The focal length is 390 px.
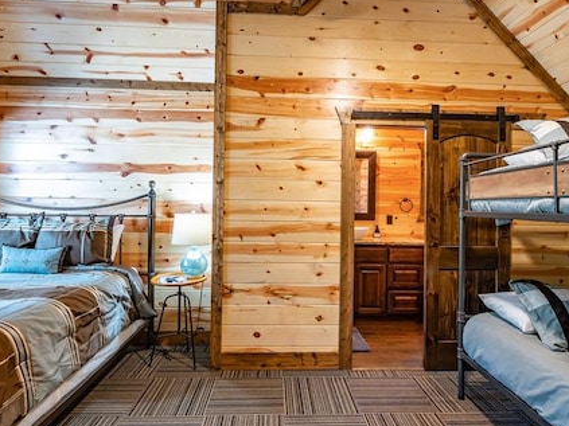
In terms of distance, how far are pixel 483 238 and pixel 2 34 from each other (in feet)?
14.2

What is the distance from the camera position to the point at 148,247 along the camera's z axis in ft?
11.8

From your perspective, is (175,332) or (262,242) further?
(175,332)

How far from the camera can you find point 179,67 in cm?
356

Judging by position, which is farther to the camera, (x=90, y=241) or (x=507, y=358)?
(x=90, y=241)

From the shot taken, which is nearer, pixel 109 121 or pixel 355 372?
pixel 355 372

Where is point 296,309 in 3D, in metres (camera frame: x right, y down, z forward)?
(0.10, 0.76, 3.14)

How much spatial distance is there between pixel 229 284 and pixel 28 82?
2.65 metres

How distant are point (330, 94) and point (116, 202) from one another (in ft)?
7.15

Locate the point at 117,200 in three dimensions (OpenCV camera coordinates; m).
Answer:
(-1.56, -0.12, 3.73)

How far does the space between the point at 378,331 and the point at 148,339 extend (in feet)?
7.51

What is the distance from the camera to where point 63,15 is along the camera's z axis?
3.15 metres

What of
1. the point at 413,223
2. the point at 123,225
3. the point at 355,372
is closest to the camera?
the point at 355,372

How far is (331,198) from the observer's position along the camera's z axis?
10.3 feet

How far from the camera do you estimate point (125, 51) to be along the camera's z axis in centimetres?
344

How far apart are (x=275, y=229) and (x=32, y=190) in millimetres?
2336

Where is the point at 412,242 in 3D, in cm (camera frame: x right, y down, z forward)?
(148, 34, 455)

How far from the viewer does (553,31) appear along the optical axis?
2.81 m

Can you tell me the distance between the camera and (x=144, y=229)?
12.3ft

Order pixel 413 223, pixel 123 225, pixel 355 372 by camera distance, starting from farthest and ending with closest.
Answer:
1. pixel 413 223
2. pixel 123 225
3. pixel 355 372

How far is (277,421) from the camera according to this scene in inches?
94.5

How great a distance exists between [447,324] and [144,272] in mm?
2701

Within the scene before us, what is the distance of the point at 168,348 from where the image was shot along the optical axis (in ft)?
11.7
